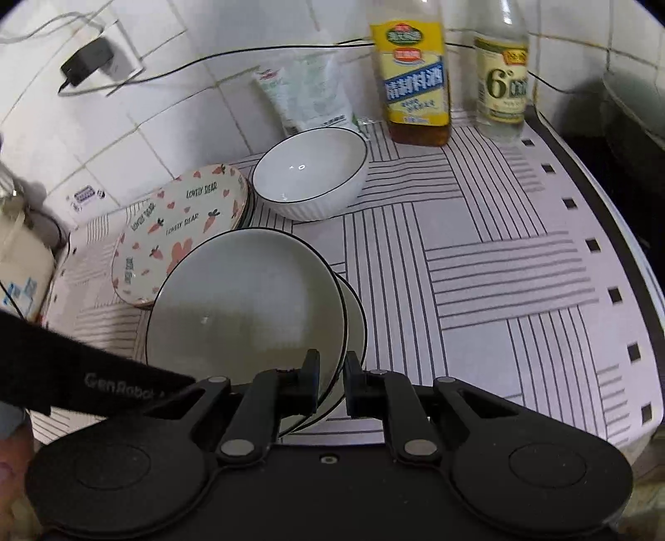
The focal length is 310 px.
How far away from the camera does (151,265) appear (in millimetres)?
344

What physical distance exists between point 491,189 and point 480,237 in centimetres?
7.1

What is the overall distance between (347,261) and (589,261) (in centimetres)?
23.7

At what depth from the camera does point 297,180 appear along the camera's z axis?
327 millimetres

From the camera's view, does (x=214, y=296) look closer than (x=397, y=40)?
Yes

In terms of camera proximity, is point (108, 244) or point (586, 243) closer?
point (586, 243)

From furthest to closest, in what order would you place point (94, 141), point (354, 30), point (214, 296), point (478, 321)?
1. point (94, 141)
2. point (354, 30)
3. point (478, 321)
4. point (214, 296)

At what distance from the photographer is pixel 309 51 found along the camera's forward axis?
0.930 feet

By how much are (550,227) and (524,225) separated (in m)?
0.030

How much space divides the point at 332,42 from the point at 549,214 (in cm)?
30.5

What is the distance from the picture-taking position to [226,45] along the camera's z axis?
0.285 meters

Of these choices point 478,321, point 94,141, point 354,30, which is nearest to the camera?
point 478,321

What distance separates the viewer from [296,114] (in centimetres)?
32.9

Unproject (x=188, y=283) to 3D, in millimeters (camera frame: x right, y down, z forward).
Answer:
(-82, -4, 170)

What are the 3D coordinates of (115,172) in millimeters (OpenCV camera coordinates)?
(-376, -207, 427)

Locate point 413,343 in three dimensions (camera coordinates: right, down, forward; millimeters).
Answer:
(64, 40, 228)

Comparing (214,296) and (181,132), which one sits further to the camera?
(181,132)

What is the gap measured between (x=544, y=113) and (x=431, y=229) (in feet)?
1.100

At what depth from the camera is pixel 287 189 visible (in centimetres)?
32.3

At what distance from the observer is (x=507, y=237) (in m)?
0.253

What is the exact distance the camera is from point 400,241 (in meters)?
0.280

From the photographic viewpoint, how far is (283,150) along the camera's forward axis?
31.8 centimetres

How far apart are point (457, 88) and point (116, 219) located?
59.1 cm
